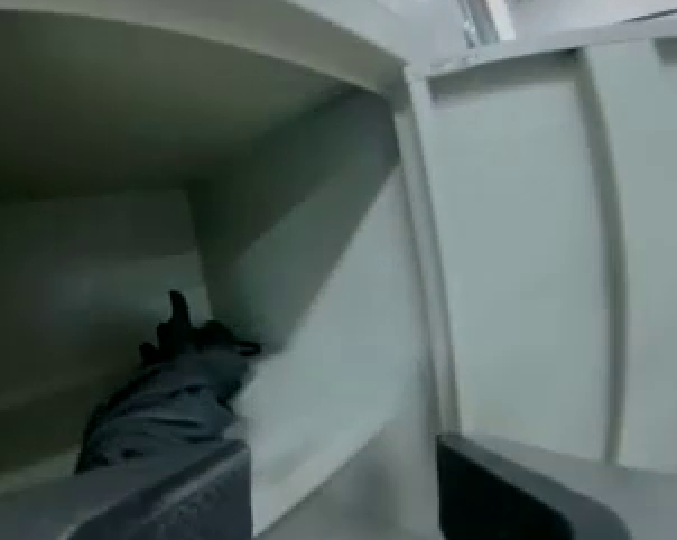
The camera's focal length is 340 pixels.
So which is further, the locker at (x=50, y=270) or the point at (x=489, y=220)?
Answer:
The locker at (x=50, y=270).
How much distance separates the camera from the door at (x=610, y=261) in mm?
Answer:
159mm.
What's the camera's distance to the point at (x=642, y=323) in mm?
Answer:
155mm.
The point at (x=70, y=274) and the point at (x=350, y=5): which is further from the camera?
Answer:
The point at (x=70, y=274).
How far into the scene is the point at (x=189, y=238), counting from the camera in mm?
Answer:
471mm.
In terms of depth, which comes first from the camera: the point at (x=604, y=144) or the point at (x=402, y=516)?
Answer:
The point at (x=604, y=144).
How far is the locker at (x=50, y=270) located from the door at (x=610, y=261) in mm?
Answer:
523mm.
